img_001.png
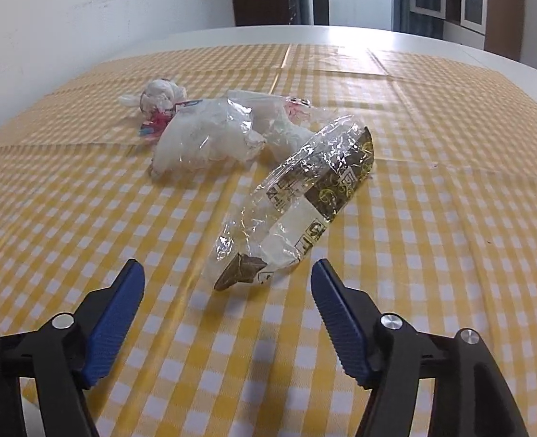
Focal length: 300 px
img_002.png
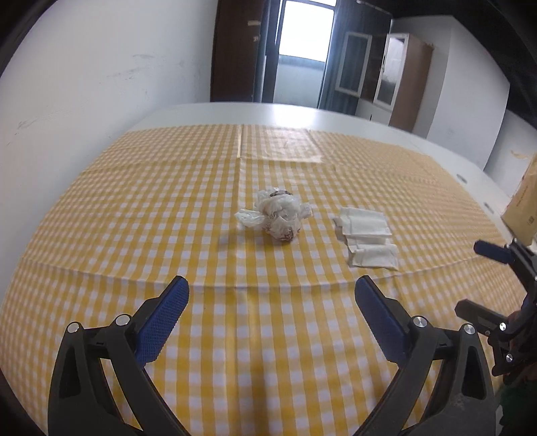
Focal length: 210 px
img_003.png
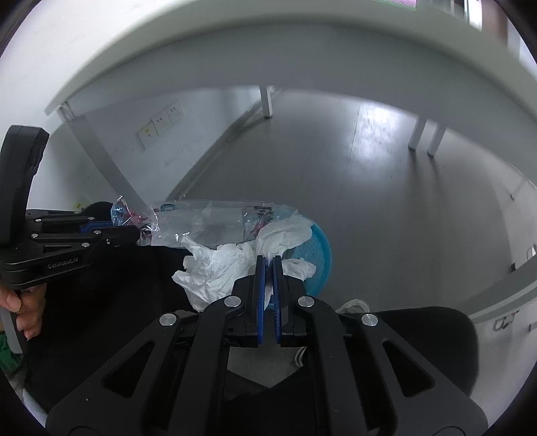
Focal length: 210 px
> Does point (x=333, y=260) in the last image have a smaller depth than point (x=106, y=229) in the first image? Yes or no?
No
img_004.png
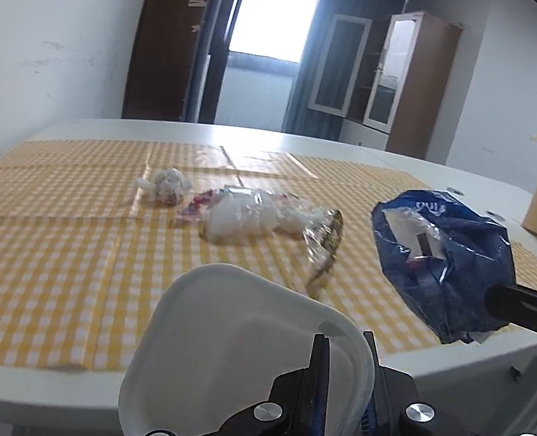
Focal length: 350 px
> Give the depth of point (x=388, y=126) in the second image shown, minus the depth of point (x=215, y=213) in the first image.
70.2 centimetres
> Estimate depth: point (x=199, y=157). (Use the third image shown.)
100.7 centimetres
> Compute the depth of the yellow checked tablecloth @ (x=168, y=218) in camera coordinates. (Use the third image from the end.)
25.4 centimetres
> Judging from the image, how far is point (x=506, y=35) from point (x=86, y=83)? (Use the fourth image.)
291.1 centimetres
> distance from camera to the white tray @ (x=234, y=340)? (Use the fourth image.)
12.1 centimetres
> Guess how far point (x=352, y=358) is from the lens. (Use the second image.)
14.9 centimetres
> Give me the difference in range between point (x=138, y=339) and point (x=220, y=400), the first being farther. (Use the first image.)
2.2 centimetres
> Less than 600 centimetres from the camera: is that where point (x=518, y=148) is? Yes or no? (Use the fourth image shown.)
Yes
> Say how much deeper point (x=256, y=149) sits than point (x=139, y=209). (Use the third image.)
53.4 centimetres
